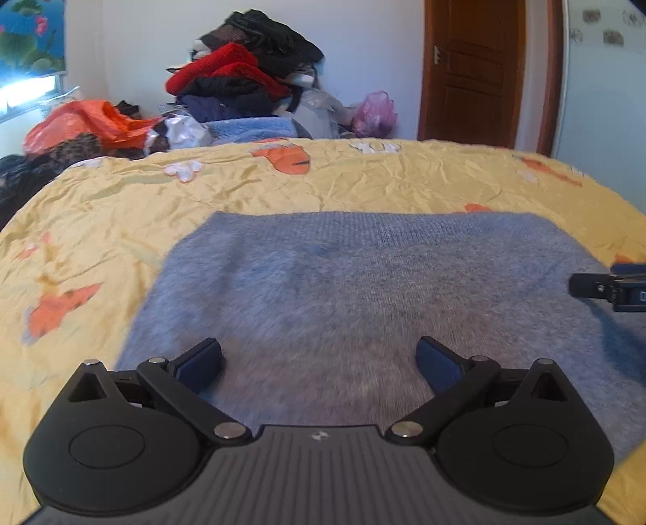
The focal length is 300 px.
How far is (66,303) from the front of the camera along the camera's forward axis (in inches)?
7.11

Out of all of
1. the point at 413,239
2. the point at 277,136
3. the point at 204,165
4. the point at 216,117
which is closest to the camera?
the point at 413,239

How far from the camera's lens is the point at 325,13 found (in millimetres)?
1582

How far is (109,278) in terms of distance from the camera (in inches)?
8.19

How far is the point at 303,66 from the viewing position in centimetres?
159.4

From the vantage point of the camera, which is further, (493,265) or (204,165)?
(204,165)

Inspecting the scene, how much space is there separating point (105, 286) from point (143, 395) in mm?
167

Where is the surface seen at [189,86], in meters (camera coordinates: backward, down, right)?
(-1.308, -0.980, -0.695)

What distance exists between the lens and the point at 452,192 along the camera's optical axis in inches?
14.18

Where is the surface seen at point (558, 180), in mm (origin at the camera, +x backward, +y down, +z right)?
(-454, -179, 491)

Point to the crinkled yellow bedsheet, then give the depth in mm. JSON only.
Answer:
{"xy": [101, 226], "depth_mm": 281}

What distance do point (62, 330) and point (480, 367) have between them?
25.1 centimetres

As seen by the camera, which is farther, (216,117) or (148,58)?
(148,58)

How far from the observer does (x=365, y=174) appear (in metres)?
0.398

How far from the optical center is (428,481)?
0.043 metres

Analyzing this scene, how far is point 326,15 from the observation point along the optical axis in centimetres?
159.2

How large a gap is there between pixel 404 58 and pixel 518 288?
2270mm
